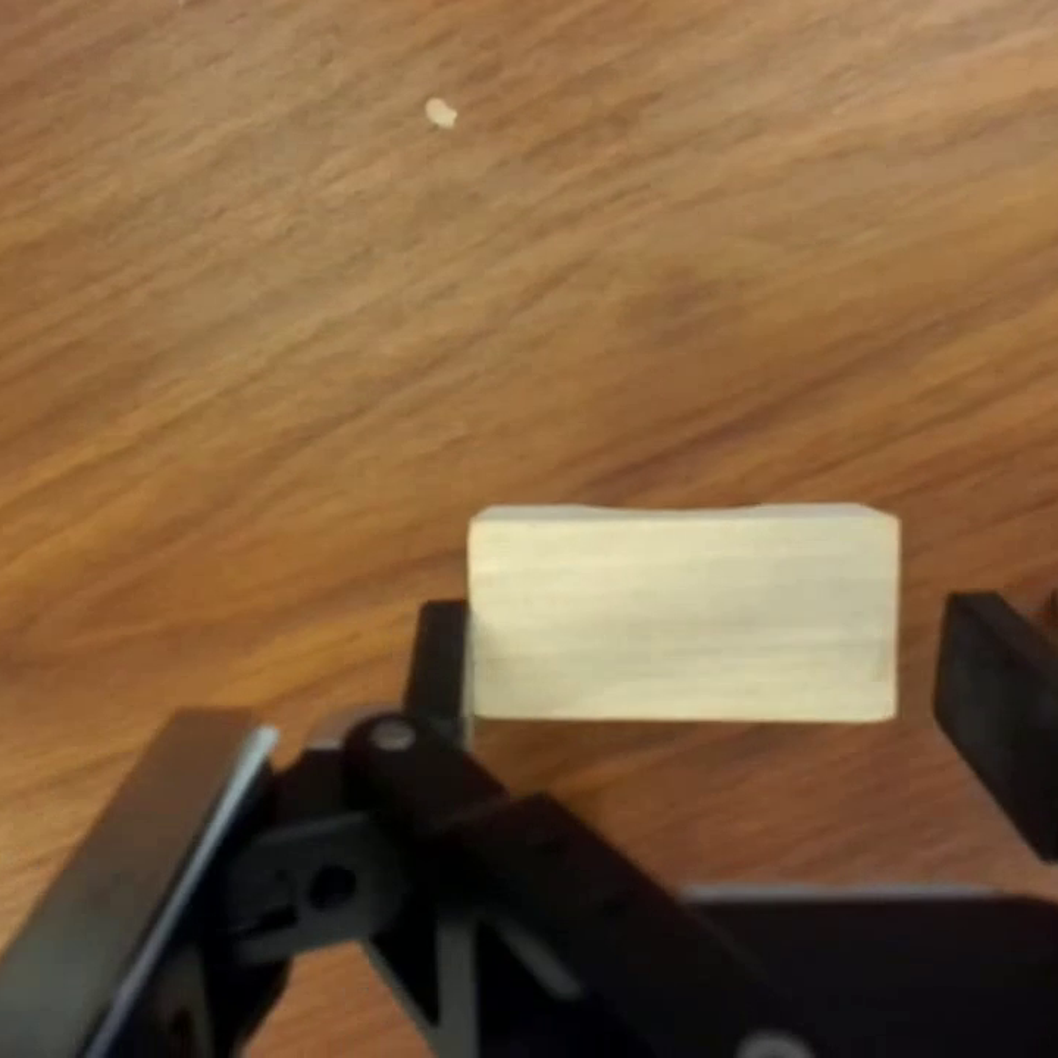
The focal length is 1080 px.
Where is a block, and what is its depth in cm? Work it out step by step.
Pixel: (654, 614)
Opposite edges: (470, 612), (897, 612)
Apparent span = 897 - 470 = 427 px
Real span ≈ 5.8 cm
Distance = focal length * real span / apparent span = 1080 * 5.8 / 427 = 14.7 cm
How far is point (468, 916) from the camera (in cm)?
9.4
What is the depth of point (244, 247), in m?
0.189
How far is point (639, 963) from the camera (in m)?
0.077
